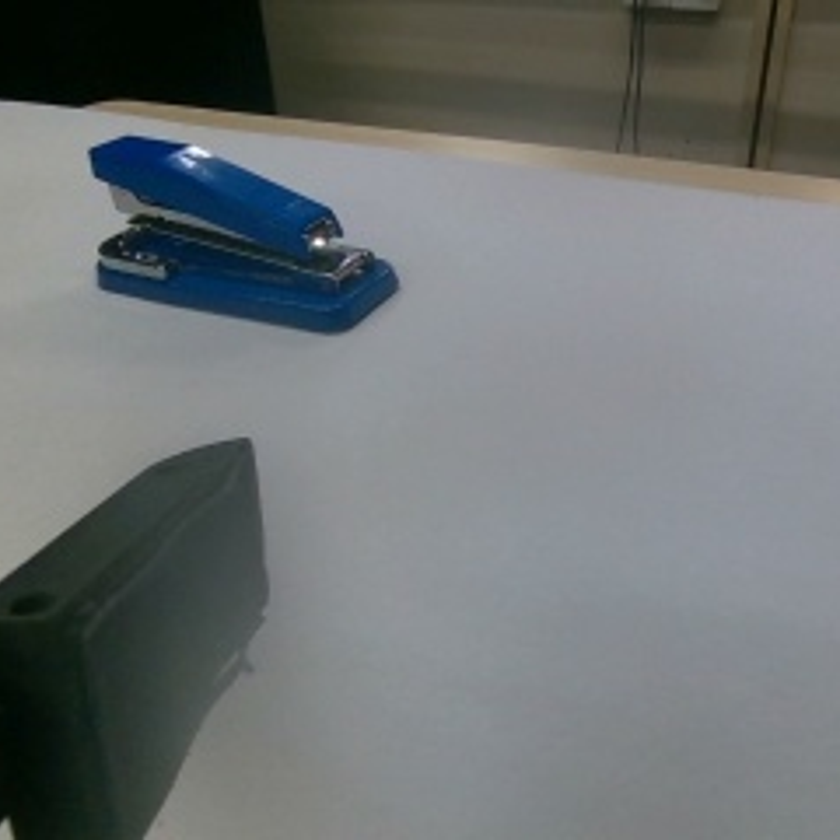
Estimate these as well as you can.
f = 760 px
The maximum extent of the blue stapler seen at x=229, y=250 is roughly 0.12 m.
